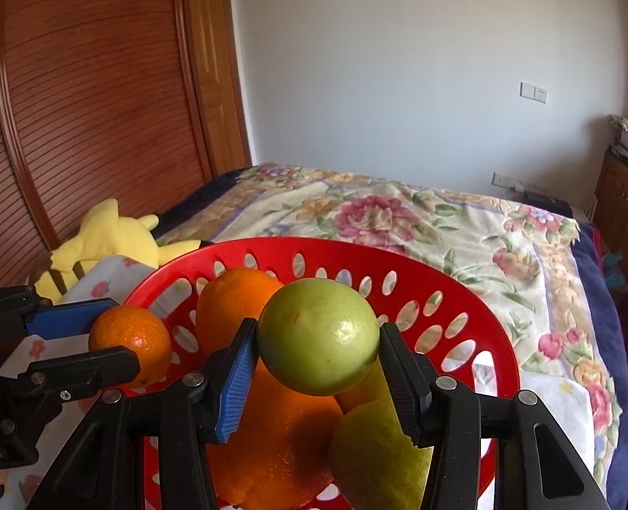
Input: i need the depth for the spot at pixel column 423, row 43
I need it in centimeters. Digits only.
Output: 119.9
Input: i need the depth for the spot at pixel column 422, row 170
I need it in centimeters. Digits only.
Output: 171.3
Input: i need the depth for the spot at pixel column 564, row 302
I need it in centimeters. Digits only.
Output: 54.3
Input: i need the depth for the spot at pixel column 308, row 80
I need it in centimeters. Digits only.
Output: 164.4
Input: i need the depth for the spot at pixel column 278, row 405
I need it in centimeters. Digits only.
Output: 12.4
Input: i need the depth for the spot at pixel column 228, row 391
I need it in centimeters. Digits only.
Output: 7.6
